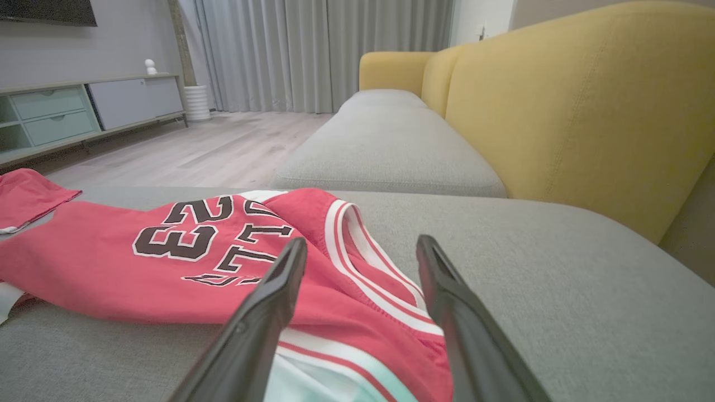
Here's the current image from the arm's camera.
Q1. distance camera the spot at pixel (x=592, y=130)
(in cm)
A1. 47.0

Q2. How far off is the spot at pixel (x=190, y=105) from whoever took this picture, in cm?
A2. 289.1

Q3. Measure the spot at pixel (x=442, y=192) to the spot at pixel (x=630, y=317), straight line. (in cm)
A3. 40.6

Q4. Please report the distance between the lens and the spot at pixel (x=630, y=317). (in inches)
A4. 8.7

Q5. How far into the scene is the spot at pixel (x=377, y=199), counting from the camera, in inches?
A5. 16.7

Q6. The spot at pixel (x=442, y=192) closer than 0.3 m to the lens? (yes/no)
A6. no

